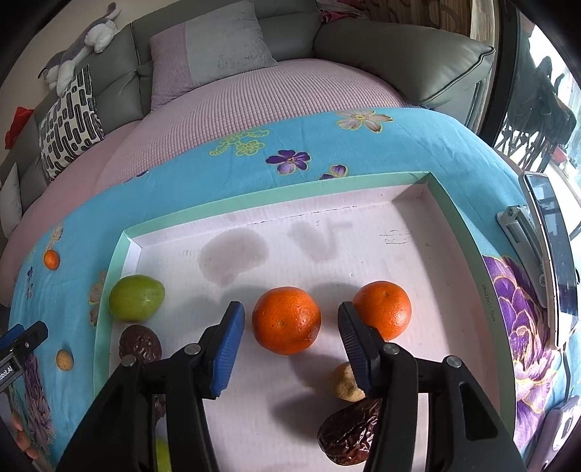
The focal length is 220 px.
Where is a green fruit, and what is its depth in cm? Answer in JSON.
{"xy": [136, 297], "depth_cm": 13.5}
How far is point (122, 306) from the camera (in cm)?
13.1
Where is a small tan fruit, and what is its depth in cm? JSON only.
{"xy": [344, 384], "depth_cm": 9.7}
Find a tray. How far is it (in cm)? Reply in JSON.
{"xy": [327, 238], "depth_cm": 16.9}
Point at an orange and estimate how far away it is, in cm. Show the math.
Pixel: (285, 315)
Edge pixels: (252, 320), (320, 320)
Size in the image = 320 - 252 = 68 px
Actual size ≈ 3.7 cm
Depth = focal length · actual size / size in the image = 220 · 3.7 / 68 = 12.0 cm
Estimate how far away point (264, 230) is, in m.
0.181
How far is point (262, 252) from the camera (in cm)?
17.0
